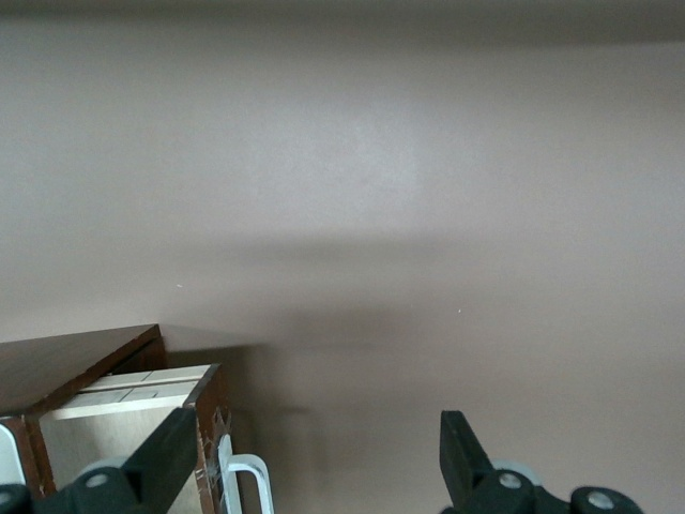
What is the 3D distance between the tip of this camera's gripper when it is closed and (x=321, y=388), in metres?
0.365

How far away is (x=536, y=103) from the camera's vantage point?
45.6 centimetres

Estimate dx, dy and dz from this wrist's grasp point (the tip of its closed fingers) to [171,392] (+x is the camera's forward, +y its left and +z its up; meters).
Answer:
(0.172, 0.129, -0.052)

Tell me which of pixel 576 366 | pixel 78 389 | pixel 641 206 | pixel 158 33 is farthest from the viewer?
pixel 576 366

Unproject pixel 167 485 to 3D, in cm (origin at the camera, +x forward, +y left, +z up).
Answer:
(12.1, 5.2, -6.5)

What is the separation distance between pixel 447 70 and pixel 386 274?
0.236 m

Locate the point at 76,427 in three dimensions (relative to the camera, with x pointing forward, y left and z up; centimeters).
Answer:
(34.2, 22.3, -13.6)

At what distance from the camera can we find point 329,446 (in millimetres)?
527

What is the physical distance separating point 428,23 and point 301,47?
139 mm

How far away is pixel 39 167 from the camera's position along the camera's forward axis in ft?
1.542

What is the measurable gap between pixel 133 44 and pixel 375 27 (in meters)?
0.263

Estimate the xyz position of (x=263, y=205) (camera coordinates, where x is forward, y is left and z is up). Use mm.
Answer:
(476, 94, 67)

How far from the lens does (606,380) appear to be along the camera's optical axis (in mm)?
510

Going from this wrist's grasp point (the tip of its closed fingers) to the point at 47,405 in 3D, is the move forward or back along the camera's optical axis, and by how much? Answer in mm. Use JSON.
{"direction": "forward", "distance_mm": 152}

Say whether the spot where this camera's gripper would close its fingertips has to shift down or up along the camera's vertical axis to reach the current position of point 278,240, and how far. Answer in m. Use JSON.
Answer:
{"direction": "up", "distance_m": 0.079}

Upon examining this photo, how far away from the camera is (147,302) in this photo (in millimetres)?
496

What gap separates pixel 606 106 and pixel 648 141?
0.207 ft

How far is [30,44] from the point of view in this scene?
0.448 meters

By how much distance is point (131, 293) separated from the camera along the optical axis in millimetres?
495

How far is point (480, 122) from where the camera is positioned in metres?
0.459

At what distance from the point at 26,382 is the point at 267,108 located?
1.135 ft

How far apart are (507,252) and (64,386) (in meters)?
0.458

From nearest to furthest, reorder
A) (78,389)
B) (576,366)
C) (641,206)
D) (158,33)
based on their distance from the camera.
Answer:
(78,389)
(158,33)
(641,206)
(576,366)

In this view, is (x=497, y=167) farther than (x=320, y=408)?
No

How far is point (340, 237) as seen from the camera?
18.96 inches

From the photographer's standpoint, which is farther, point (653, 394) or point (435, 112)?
point (653, 394)

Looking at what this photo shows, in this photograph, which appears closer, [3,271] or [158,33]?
[158,33]
